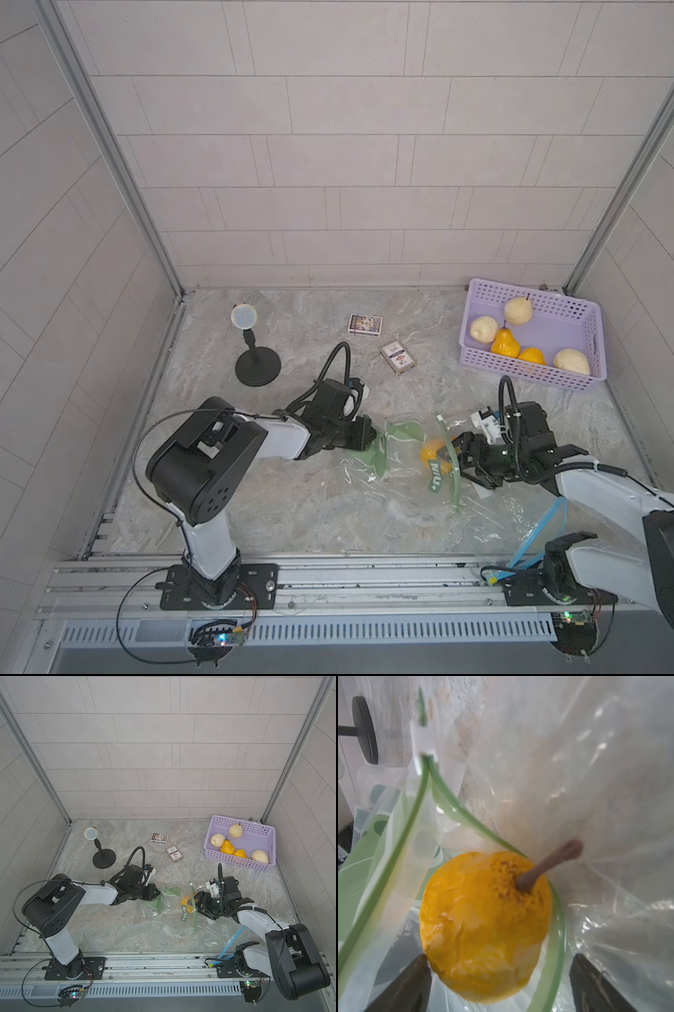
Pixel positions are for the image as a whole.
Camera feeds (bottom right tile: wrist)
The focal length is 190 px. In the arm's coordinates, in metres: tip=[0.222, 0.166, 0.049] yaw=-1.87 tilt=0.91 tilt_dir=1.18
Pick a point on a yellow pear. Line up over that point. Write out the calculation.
Yellow pear: at (485, 926)
Where the gripper would land: (500, 961)
Gap right in the image ≈ 0.005 m (measured in the arm's xy plane; from this camera angle, the point appears left of the landing spot)
Gap up in the image ≈ 0.031 m
Image right, in the arm's axes = (cos(yaw), sin(yaw)) = (cos(-1.87), sin(-1.87)) = (-0.295, -0.956)
Image up, in the arm's axes = (-sin(yaw), cos(yaw)) = (0.956, -0.295)
Move = gap right · image right + gap up · image up = 0.005 · (-0.295, -0.956) + 0.031 · (0.956, -0.295) = (0.028, -0.014) m
Target = tip + move = (0.222, 0.166) + (0.028, -0.014) = (0.250, 0.152) m
Distance to move = √(0.028² + (-0.014)²) = 0.031 m
Lined up before moving (within 0.02 m)? 0.031 ≥ 0.02, so no
